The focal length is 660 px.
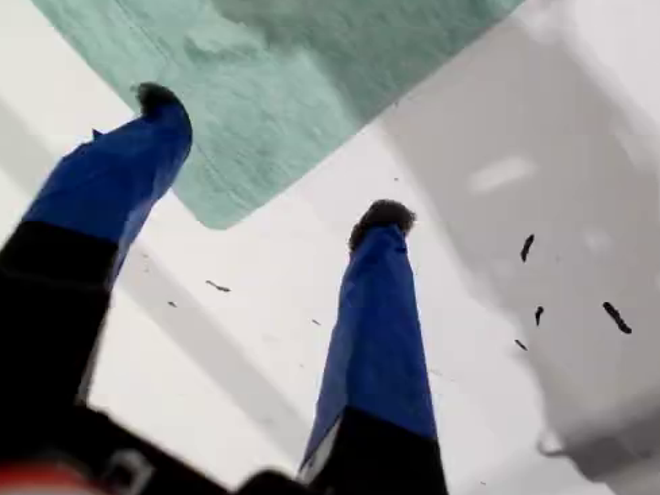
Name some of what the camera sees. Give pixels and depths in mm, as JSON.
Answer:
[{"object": "tshirt", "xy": [331, 50], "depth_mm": 183}]

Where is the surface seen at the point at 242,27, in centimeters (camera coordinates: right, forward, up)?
(-2.5, 19.0, 6.2)

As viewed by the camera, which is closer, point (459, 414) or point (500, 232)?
point (500, 232)

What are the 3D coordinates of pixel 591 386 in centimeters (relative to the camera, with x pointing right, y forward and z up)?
(9.4, 23.5, -5.0)

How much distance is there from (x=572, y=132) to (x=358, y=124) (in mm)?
60

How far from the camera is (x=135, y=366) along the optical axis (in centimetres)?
32.8

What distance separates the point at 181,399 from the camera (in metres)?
0.334

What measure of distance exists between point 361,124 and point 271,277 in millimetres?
81

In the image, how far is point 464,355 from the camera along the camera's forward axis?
9.63 inches

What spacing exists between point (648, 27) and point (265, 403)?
22.6cm

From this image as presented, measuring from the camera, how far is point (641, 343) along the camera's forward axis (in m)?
0.214

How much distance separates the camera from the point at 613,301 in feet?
0.679

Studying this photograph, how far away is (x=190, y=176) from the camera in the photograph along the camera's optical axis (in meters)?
0.231

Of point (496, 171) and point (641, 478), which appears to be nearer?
point (496, 171)

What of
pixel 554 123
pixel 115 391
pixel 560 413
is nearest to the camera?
pixel 554 123

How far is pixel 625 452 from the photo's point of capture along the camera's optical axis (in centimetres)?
25.2

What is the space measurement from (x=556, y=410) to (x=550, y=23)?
0.491ft

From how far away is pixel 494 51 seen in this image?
168 millimetres
